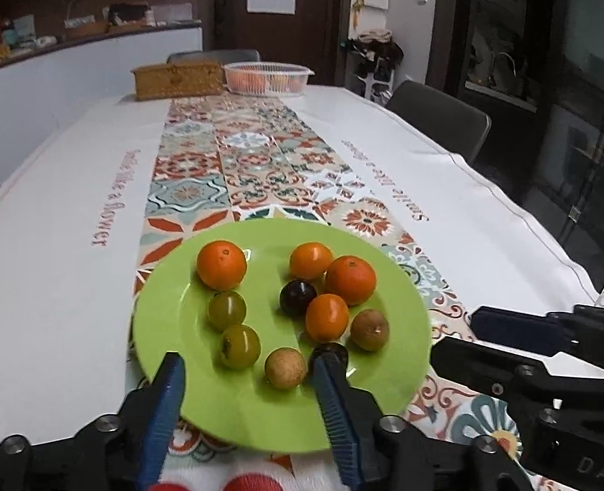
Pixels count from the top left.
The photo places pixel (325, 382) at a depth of 105mm.
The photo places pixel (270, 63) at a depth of 1022mm.
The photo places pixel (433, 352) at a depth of 141mm.
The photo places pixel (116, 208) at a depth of 354mm.
